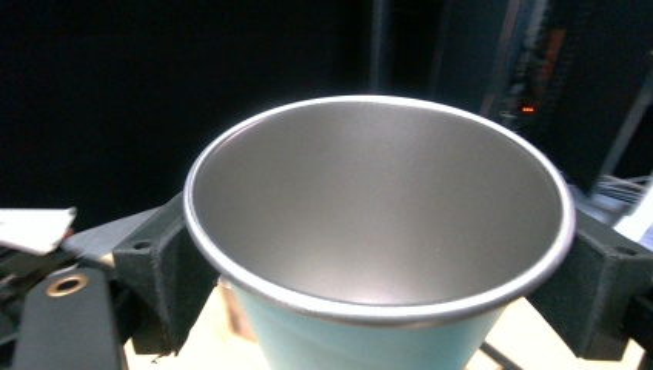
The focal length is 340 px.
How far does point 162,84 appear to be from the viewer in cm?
104.6

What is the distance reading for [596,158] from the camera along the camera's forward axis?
1.372 meters

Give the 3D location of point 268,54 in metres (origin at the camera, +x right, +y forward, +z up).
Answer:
(-0.209, 1.220, 0.474)

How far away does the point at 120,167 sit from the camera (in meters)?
1.067

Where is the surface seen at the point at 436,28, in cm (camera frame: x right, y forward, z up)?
(40.7, 122.5, 57.4)

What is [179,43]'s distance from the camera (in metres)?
1.036

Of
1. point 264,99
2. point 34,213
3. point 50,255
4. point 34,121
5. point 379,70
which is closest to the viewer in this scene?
point 34,213

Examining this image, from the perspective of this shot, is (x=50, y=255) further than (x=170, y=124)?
No

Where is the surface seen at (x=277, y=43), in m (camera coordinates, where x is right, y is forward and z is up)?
(-0.176, 1.224, 0.515)

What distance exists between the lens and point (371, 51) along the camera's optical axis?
135.6 centimetres

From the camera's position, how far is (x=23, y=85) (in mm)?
859

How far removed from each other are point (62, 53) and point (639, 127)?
7.530 ft

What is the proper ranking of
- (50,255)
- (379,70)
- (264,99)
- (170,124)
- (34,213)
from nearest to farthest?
(34,213), (50,255), (170,124), (264,99), (379,70)

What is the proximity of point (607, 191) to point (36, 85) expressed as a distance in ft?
7.677

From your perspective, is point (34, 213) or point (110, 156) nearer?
point (34, 213)

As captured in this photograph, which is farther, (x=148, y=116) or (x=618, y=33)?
(x=618, y=33)

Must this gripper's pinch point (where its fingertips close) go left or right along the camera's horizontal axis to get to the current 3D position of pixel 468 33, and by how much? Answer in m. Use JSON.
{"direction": "right", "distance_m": 0.510}

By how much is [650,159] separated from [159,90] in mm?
2108

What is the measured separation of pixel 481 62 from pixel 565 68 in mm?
716

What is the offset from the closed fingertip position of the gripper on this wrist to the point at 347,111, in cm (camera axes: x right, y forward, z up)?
(-0.1, 0.6, 3.2)

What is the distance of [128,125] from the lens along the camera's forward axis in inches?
40.66

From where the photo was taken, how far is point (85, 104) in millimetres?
948

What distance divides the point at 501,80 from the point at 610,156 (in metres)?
0.538

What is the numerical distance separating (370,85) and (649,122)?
1.318 metres

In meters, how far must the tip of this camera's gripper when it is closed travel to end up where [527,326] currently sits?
0.333

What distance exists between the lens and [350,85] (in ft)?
4.897

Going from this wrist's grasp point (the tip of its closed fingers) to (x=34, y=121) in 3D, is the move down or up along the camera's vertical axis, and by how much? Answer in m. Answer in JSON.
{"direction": "up", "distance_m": 0.178}
